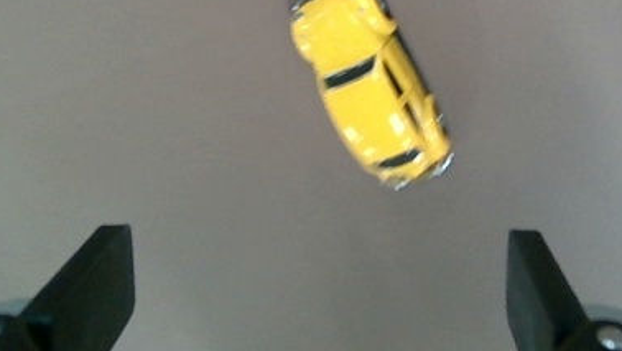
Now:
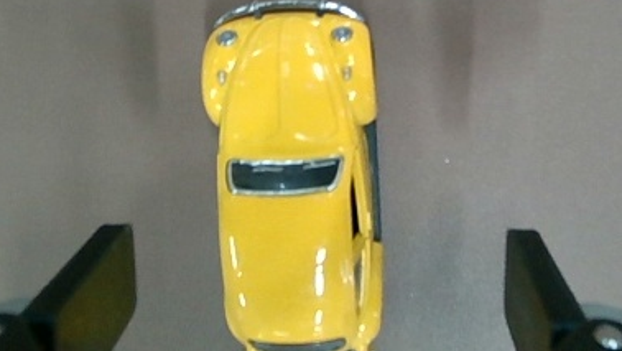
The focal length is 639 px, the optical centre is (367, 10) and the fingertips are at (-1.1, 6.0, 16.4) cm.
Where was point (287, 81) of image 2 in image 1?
[334, 27]
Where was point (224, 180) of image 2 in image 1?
[323, 88]
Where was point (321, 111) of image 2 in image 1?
[356, 35]
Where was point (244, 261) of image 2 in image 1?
[348, 124]
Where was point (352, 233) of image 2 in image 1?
[397, 93]
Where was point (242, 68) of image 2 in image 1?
[312, 28]
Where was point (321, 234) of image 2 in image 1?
[378, 98]
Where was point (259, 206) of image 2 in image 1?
[342, 94]
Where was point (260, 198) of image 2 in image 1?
[341, 89]
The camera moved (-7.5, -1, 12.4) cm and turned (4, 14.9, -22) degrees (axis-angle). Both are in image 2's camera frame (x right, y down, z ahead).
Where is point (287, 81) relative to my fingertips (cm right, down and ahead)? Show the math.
Same point in image 1: (334, 27)
Lens distortion: small
Without the rotation = (334, 27) rotated by (-4, -14.9, 22) degrees = (152, 26)
Shift in x = 152 − 287 = -135 px
Pixels from centre = 152 − 367 = -215 px
Depth = (focal length × move right − pixels from centre × move ahead) ÷ shift = (639 × (-7.5) − (-215) × 12.4) ÷ (-135) = (-4792.5 − (-2666)) ÷ (-135) = -2126.5 ÷ (-135) = 15.8 cm
Right of the camera = (x − centre x) × depth ÷ focal length = (287 − 367) × 15.8 ÷ 639 = -2.0 cm
Down from the camera = (y − centre y) × depth ÷ focal length = (81 − 10) × 15.8 ÷ 639 = 1.8 cm
Offset = (right, down, depth) − fingertips = (-2.0, 1.8, 15.8) − (-1.1, 6.0, 16.4) = (-0.9, -4.2, -0.6) cm
Would closing now pinch that exact spot? no
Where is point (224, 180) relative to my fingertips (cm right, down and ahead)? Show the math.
Same point in image 1: (323, 88)
Lens distortion: small
Without the rotation = (323, 88) rotated by (-4, -14.9, 22) degrees = (114, 82)
Shift in x = 114 − 224 = -110 px
Pixels from centre = 114 − 367 = -253 px
Depth = (focal length × move right − pixels from centre × move ahead) ÷ shift = (639 × (-7.5) − (-253) × 12.4) ÷ (-110) = (-4792.5 − (-3137.2)) ÷ (-110) = -1655.3 ÷ (-110) = 15.0 cm
Right of the camera = (x − centre x) × depth ÷ focal length = (224 − 367) × 15.0 ÷ 639 = -3.4 cm
Down from the camera = (y − centre y) × depth ÷ focal length = (180 − 10) × 15.0 ÷ 639 = 4.0 cm
Offset = (right, down, depth) − fingertips = (-3.4, 4.0, 15.0) − (-1.1, 6.0, 16.4) = (-2.3, -2.0, -1.4) cm
Would closing now pinch that exact spot? no
